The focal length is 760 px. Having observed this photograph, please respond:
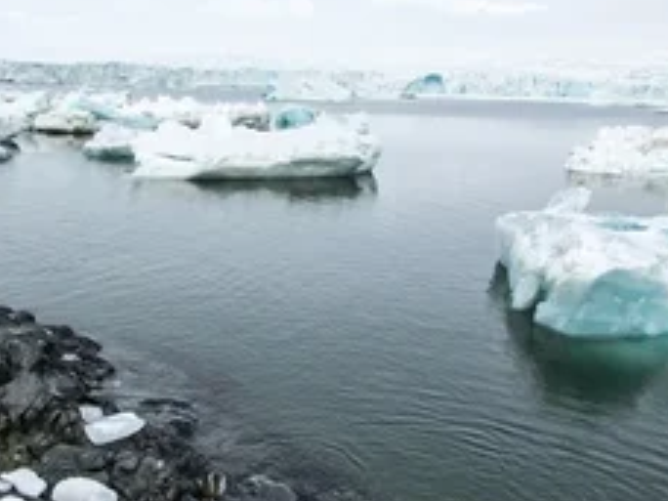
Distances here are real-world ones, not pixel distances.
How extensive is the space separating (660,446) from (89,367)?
22.8 ft

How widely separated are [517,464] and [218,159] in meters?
18.3

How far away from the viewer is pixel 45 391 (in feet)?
26.5

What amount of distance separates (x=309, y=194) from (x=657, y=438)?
16.1 m

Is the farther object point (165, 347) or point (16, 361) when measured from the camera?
point (165, 347)

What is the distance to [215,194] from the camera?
23692 millimetres

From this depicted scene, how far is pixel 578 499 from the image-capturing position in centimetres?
774

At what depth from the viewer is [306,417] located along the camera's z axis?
893cm

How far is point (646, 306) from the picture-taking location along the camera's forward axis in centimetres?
1222

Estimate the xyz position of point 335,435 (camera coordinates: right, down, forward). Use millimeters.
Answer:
(-17, 2116, 8555)

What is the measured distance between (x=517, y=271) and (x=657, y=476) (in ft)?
18.8

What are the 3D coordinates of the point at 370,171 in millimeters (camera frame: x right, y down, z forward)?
(1174, -2838, 29322)

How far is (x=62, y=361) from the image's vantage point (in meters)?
9.34

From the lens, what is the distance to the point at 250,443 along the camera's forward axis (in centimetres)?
813

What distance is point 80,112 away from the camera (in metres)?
40.0

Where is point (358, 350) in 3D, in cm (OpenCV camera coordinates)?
(31, 150, 1129)

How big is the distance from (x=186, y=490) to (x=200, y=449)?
1131 mm

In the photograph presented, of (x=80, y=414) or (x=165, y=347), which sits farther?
(x=165, y=347)

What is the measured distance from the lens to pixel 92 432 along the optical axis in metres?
7.53

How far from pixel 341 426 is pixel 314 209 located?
44.4 feet
